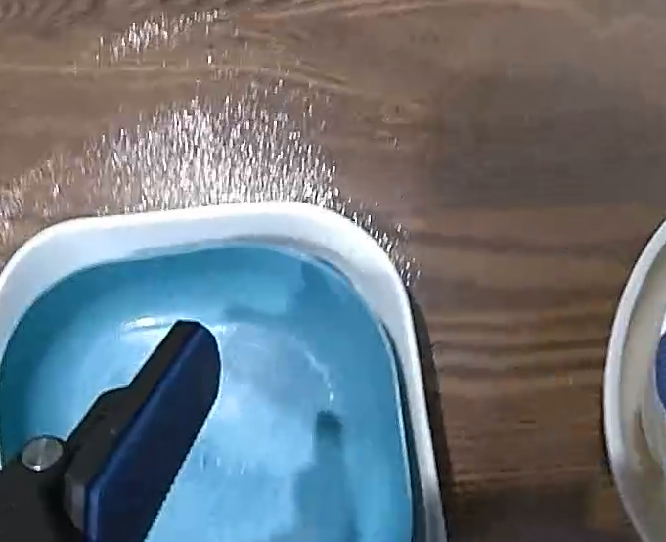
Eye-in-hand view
[request] distance from camera to the white square dish @ (374, 274)?
[reply] 18.4 centimetres.
[request] Range to the spot at pixel (528, 365)?
[reply] 20.0 centimetres.
[request] Camera-to-spot at pixel (656, 249) range?
[reply] 14.7 centimetres.
[request] hey which is further back, the spot at pixel (83, 494) or the spot at pixel (481, 61)
[reply] The spot at pixel (481, 61).
[request] For this image, determine the depth of the spot at pixel (442, 103).
[reply] 22.7 centimetres.
[request] What depth does the camera see the spot at pixel (377, 92) at?
[reply] 23.0 centimetres.
[request] How far is the spot at pixel (656, 249) away from the white square dish @ (374, 274)?
[reply] 8.4 centimetres.
[request] Given 8 centimetres, is the spot at pixel (76, 340) nearer the camera than that?
[reply] No.
